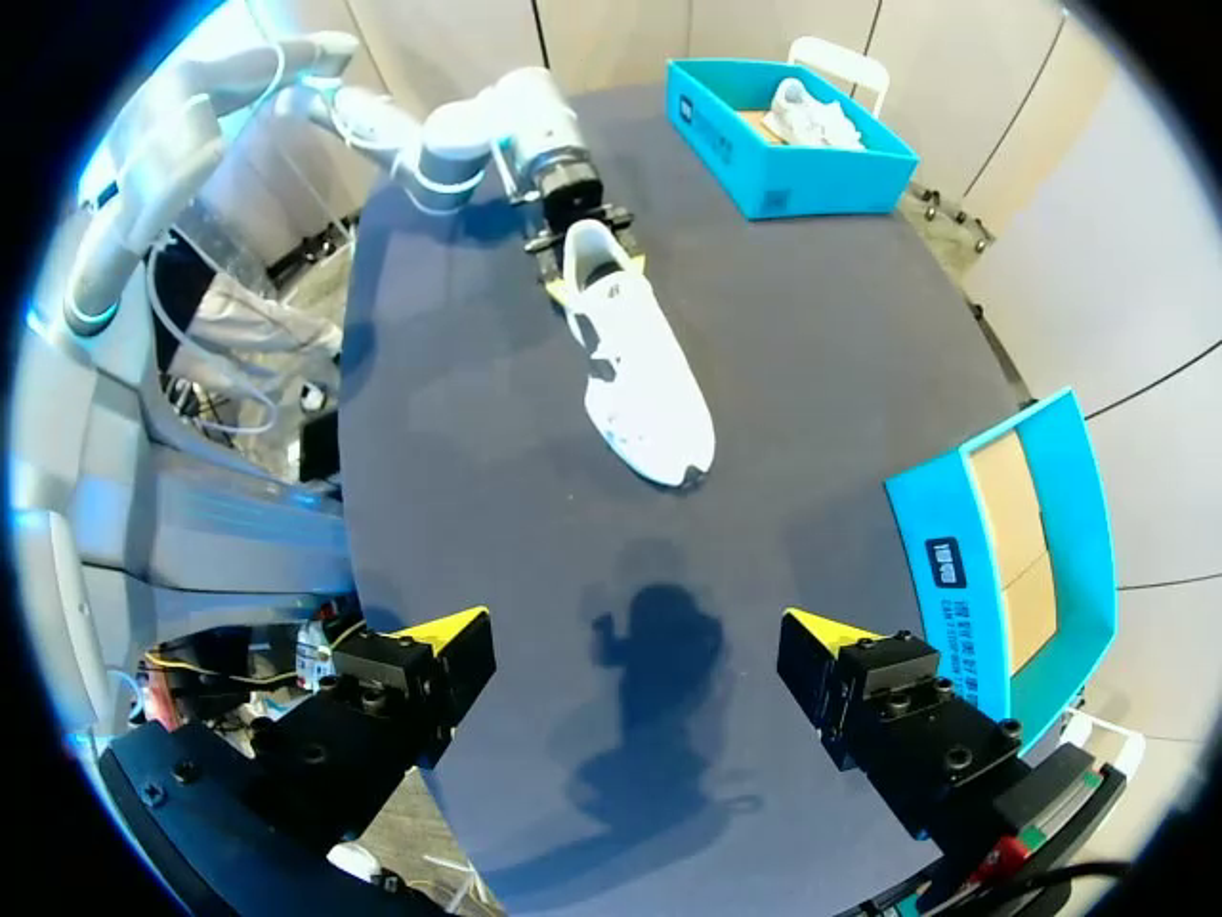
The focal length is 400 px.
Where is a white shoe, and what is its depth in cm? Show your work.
Position in the image: (646, 405)
Edges: (588, 374), (672, 336)
Size in the image = √((672 - 588)² + (374 - 336)²) = 92 px
Real size ≈ 9.0 cm
Distance = focal length · real size / size in the image = 400 · 9.0 / 92 = 39.1 cm
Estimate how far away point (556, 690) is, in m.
0.371
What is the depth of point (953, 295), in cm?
46.3
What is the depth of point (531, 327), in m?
0.463
